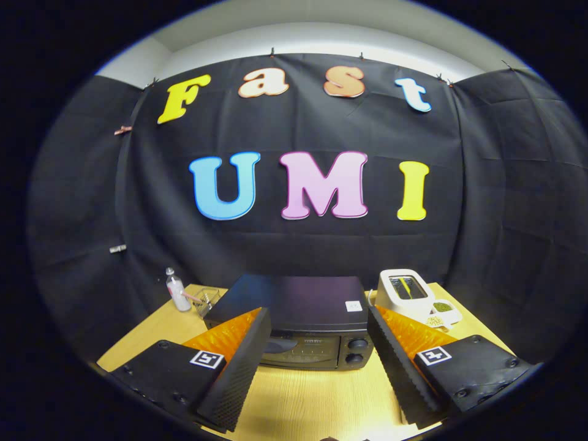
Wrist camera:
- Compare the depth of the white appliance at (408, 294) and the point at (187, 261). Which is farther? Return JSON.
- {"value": "point at (187, 261)"}
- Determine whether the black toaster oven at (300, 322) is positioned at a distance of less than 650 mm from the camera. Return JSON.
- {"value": true}
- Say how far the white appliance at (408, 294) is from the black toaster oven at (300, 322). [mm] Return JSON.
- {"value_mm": 287}
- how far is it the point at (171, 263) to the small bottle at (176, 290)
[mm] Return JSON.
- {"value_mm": 338}
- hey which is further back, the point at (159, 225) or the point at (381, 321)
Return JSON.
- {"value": "point at (159, 225)"}
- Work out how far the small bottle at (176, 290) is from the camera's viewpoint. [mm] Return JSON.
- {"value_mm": 545}
